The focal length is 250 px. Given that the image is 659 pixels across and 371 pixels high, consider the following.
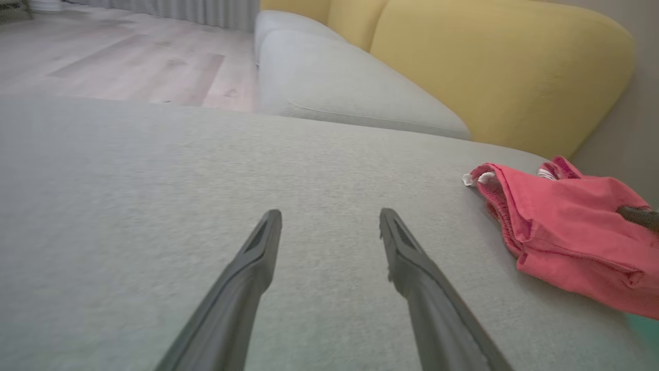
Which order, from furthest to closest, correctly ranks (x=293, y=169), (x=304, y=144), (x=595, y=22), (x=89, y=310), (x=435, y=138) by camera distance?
(x=595, y=22)
(x=435, y=138)
(x=304, y=144)
(x=293, y=169)
(x=89, y=310)

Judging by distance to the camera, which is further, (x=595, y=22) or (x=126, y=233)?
(x=595, y=22)

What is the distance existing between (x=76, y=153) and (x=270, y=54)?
35.07 inches

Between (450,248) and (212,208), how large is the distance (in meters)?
0.20

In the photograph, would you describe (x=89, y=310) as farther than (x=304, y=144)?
No

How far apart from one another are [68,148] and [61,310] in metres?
0.17

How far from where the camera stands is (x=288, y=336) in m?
0.14

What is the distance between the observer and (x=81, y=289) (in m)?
0.13

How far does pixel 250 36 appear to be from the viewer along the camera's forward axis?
2.82 meters

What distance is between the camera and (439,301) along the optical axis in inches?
2.62

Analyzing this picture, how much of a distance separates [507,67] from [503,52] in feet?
0.15

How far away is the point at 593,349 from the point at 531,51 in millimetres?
696

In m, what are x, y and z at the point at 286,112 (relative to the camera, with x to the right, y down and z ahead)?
(-0.094, -0.185, 0.553)

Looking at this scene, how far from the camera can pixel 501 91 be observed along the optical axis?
665 mm

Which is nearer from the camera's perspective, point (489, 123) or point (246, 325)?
point (246, 325)

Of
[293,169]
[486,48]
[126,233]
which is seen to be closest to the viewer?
[126,233]

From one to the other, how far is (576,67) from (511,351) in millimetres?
711

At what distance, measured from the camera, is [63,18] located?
1.91m

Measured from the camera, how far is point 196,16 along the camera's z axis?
9.226 feet

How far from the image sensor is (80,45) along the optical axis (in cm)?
150.3

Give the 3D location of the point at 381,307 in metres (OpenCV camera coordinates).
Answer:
(0.033, 0.071, 0.160)

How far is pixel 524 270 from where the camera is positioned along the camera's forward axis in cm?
20.0

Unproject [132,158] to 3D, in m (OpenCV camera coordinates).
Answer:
(-0.172, -0.033, 0.215)
